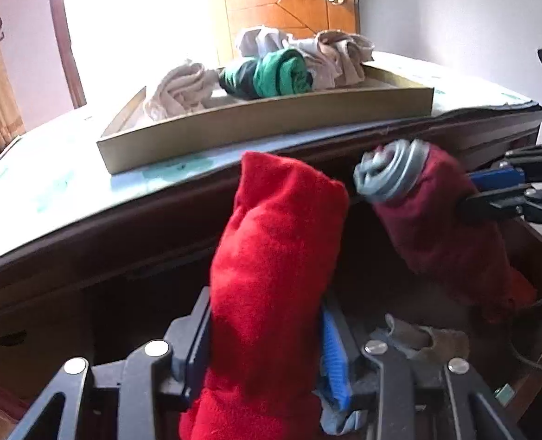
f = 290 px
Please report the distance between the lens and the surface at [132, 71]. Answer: From the look of it, the surface at [132, 71] is 108.9 centimeters from the camera.
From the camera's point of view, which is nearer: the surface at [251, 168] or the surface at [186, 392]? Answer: In the comparison between the surface at [251, 168] and the surface at [186, 392], the closer to the camera is the surface at [186, 392].
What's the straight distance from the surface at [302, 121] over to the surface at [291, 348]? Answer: The Euclidean distance from the surface at [302, 121] to the surface at [291, 348] measures 16.7 centimeters.
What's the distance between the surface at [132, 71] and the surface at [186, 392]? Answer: The estimated distance from the surface at [186, 392] to the surface at [132, 71] is 140.3 centimeters.
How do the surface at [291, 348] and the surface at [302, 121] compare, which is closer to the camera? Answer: Out of the surface at [291, 348] and the surface at [302, 121], closest to the camera is the surface at [291, 348].
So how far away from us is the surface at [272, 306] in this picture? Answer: The estimated depth of the surface at [272, 306] from the camera is 9.3 centimeters.
